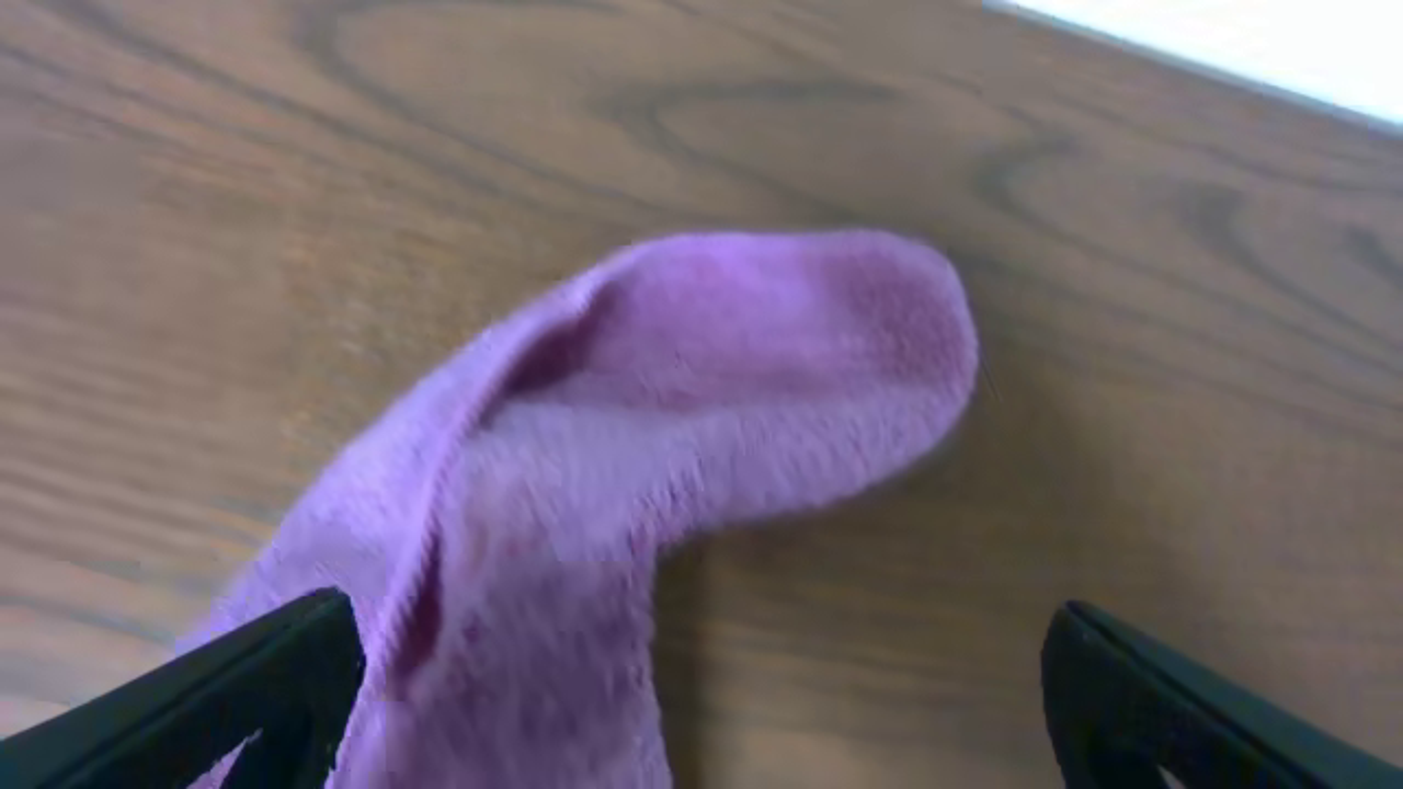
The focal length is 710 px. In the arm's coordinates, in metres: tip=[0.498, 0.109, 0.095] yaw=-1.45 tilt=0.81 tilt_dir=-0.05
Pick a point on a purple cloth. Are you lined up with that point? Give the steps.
Purple cloth: at (737, 371)
Where the gripper would land if lowered vertically: (630, 658)
Error right in the image ≈ 0.029 m
Error up in the image ≈ 0.084 m
Image right, in the arm's axes = (cos(yaw), sin(yaw)) = (cos(-1.45), sin(-1.45)) = (0.121, -0.993)
Image up, in the arm's axes = (-sin(yaw), cos(yaw)) = (0.993, 0.121)
Move = error right × image right + error up × image up = 0.029 × (0.121, -0.993) + 0.084 × (0.993, 0.121) = (0.087, -0.019) m
Goal = tip + move = (0.498, 0.109) + (0.087, -0.019) = (0.585, 0.090) m
Distance to move = √(0.087² + (-0.019)²) = 0.089 m
Lined up (within 0.02 m)? 0.089 ≥ 0.02, so no
